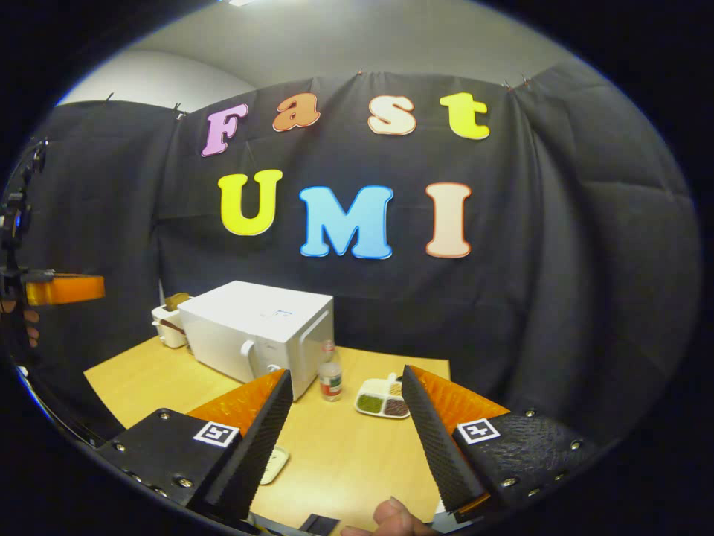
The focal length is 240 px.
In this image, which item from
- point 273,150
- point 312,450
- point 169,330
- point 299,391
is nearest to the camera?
point 312,450

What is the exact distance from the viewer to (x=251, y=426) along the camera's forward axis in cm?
7.1

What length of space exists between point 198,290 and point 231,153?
2.511ft

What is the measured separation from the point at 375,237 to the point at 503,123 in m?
0.752

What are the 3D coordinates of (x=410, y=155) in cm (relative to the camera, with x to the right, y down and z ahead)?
(18.9, -44.0, 73.1)

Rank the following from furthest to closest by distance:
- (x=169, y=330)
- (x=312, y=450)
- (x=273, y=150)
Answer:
(x=273, y=150) > (x=169, y=330) > (x=312, y=450)

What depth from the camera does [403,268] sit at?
79.0cm

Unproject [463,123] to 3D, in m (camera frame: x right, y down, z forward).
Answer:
(0.405, -0.607, 0.668)

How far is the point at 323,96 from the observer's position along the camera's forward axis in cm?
74.8

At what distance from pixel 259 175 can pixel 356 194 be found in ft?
1.382

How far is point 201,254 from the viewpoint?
3.129 feet

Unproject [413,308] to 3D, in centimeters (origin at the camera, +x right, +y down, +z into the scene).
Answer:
(19.6, 15.8, 80.0)

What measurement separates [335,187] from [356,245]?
0.812 ft

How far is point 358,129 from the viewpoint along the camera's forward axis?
749 millimetres

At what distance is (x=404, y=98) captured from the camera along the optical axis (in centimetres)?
69.6

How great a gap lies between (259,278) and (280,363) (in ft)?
1.707

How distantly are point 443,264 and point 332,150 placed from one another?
24.07 inches

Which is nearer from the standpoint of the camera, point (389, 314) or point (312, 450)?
point (312, 450)

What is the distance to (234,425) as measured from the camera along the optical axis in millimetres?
68

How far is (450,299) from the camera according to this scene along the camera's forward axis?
2.517 ft

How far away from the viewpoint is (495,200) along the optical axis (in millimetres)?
687

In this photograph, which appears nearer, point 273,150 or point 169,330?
point 169,330

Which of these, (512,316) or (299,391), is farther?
(512,316)
